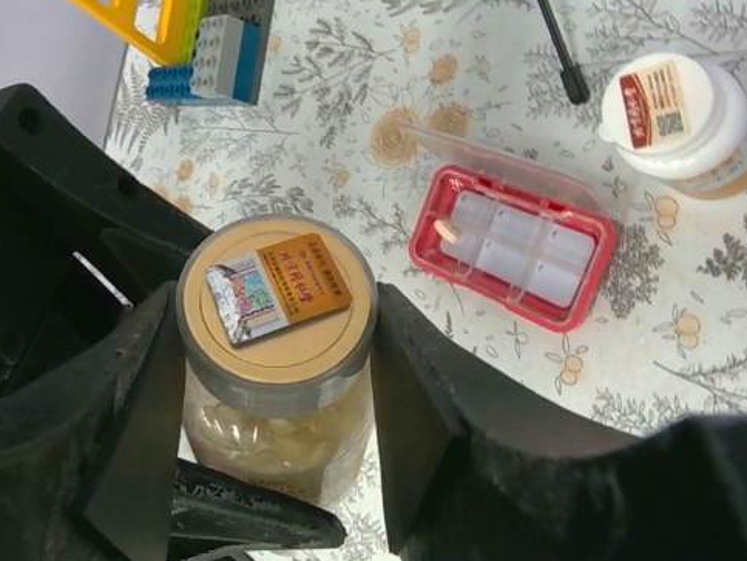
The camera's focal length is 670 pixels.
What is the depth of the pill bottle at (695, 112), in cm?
24.7
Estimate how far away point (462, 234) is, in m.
0.416
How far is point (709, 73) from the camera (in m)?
0.243
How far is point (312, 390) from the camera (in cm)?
12.4
